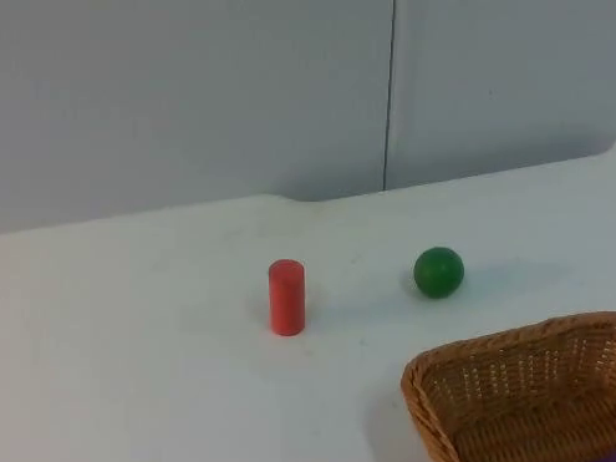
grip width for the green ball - 1.8 in
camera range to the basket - 22.8 in
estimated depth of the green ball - 26.2 in
